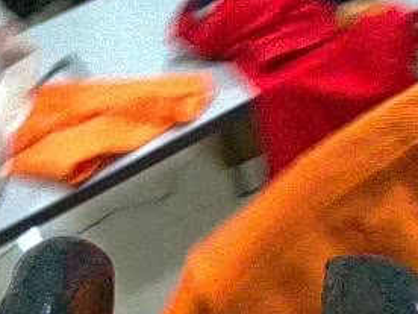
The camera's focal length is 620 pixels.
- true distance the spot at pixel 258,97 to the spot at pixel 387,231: 17.7 inches
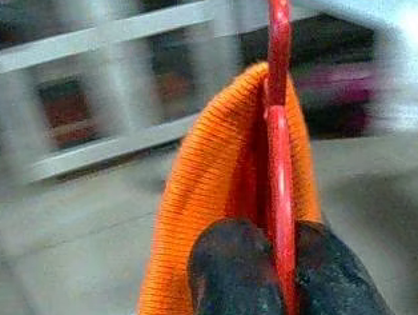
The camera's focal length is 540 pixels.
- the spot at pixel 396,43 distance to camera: 25.5 inches
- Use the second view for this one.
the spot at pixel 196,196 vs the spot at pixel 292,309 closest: the spot at pixel 292,309
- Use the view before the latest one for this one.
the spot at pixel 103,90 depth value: 27.5 inches
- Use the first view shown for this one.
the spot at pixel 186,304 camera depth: 7.4 inches
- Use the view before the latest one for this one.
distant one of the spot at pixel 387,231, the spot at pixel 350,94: the spot at pixel 350,94
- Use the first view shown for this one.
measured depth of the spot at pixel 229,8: 27.7 inches
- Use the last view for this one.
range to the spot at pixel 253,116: 4.1 inches
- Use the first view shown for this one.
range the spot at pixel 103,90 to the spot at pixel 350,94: 10.6 inches
